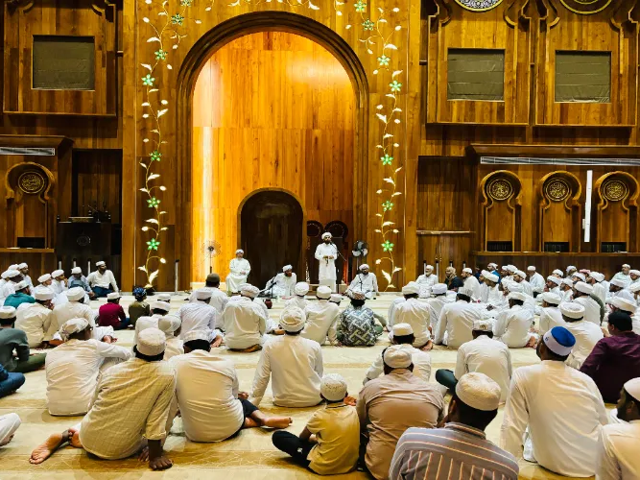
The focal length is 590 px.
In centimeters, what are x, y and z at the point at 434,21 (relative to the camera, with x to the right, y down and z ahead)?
(209, -399, 1075)

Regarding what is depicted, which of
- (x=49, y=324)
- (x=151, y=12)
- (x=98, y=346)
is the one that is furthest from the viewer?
(x=151, y=12)

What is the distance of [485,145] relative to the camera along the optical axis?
10.5 meters

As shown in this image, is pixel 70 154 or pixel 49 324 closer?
pixel 49 324

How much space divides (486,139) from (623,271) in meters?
3.29

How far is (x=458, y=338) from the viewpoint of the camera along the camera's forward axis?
605cm

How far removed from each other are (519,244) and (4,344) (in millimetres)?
8532

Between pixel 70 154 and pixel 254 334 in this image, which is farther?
pixel 70 154

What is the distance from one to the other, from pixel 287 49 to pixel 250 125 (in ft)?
5.93

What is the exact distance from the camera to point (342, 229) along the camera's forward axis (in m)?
12.5

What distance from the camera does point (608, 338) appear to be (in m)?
4.00

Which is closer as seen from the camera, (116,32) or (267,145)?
(116,32)

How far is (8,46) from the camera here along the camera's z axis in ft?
34.1

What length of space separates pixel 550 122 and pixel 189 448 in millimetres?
9424

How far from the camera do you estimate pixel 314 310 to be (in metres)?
6.26

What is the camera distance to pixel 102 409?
10.6 ft

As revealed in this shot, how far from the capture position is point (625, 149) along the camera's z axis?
10.6 meters

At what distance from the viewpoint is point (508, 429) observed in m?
2.93

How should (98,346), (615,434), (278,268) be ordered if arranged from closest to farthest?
(615,434) → (98,346) → (278,268)

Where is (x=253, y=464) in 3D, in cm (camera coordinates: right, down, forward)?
(-37, 125, 331)

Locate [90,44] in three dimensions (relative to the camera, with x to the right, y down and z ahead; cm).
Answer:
(-406, -346, 1055)

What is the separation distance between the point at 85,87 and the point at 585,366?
9520mm

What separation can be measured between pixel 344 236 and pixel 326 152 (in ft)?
6.15
